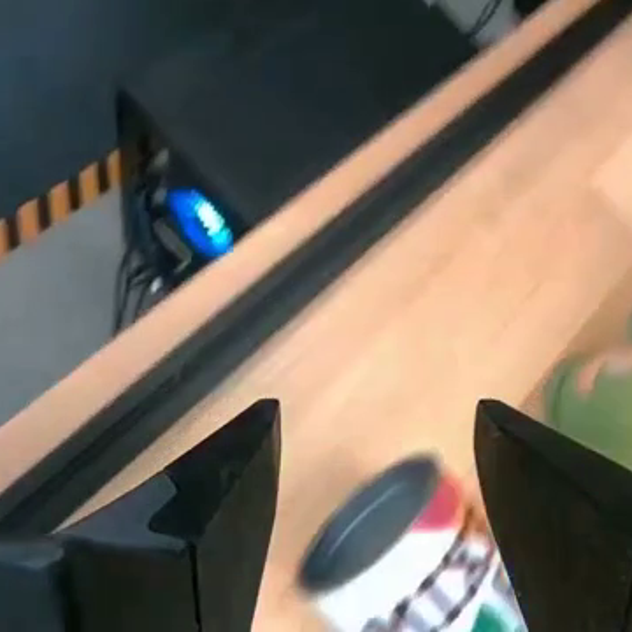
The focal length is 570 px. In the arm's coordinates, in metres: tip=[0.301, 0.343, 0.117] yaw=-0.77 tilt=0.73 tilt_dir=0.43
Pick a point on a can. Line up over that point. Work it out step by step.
Can: pixel (401, 571)
Going straight down, the gripper lands at: (254, 467)
Gap right in the image ≈ 0.034 m
Gap up in the image ≈ -0.034 m
Image right, in the arm's axes = (cos(yaw), sin(yaw)) = (cos(-0.77), sin(-0.77)) = (0.718, -0.696)
Image up, in the arm's axes = (-sin(yaw), cos(yaw)) = (0.696, 0.718)
Move = gap right × image right + gap up × image up = 0.034 × (0.718, -0.696) + (-0.034) × (0.696, 0.718) = (0.001, -0.048) m
Goal = tip + move = (0.301, 0.343) + (0.001, -0.048) = (0.302, 0.295) m
Length of the move = √(0.001² + (-0.048)²) = 0.048 m
Lined up to begin with (within 0.02 m)? 0.048 ≥ 0.02, so no
